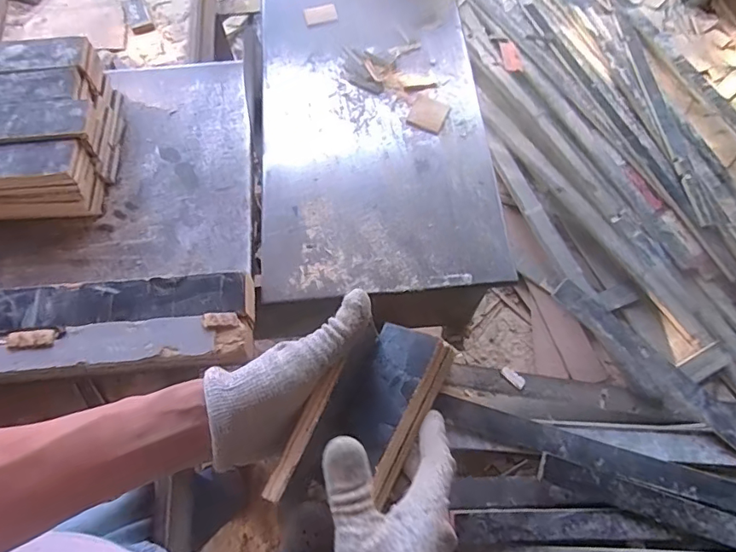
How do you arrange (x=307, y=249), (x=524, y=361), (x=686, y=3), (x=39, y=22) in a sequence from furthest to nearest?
(x=686, y=3) > (x=524, y=361) > (x=39, y=22) > (x=307, y=249)

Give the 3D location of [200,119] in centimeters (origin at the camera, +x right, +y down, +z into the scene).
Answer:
(-30.1, -28.1, 89.3)

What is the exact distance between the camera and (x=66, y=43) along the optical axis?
0.81 m

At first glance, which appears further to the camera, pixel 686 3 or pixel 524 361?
pixel 686 3

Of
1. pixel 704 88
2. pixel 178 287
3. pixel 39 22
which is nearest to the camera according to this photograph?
pixel 178 287

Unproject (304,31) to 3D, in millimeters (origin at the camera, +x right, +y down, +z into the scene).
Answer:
(-124, -474, 959)

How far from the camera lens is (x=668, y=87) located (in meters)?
1.66

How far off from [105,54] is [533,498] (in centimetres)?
135.0

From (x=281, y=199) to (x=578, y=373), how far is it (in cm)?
99.8

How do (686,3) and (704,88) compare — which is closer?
(704,88)

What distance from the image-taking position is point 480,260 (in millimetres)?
760

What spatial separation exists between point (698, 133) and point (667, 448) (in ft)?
3.41

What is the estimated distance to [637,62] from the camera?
1.66m

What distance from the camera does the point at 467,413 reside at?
118.9 cm

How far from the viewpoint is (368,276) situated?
0.76 m

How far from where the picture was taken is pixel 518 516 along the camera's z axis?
43.21 inches

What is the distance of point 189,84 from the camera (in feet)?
3.01

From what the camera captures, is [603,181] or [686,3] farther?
[686,3]

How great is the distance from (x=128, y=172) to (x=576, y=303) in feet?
3.32

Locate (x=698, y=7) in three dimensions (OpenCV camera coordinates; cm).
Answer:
(114.7, -93.2, 171.2)

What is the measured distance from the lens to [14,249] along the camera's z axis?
0.80 metres

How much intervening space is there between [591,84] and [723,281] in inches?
29.24

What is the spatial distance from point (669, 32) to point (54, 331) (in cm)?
205.5
